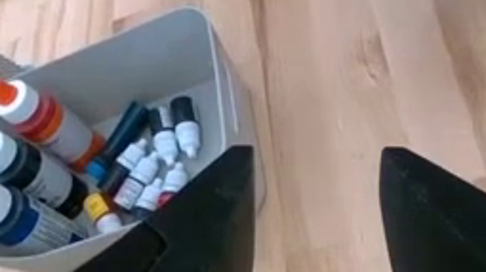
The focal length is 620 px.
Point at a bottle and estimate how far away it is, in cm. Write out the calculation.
Pixel: (27, 107)
Edges: (24, 135), (53, 97)
Size in the image = √((53 − 24)² + (135 − 97)²) = 48 px
Physical size ≈ 3.2 cm
Distance from the camera = focal length × physical size / size in the image = 620 × 3.2 / 48 = 41.3 cm
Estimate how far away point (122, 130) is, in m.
0.476
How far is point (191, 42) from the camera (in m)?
0.447
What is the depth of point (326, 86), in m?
0.449
